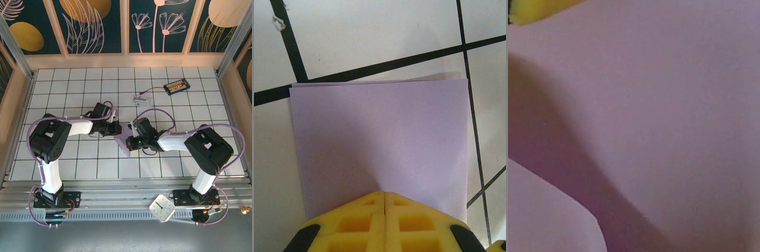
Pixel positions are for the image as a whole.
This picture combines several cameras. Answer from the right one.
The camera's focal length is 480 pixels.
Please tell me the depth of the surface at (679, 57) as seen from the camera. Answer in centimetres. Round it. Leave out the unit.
10

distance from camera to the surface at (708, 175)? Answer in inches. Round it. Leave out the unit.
4

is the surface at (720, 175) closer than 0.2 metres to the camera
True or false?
true

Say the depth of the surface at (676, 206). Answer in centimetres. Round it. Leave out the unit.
10

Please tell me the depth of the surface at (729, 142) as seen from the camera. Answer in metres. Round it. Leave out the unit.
0.09

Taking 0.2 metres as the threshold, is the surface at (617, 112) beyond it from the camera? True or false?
false

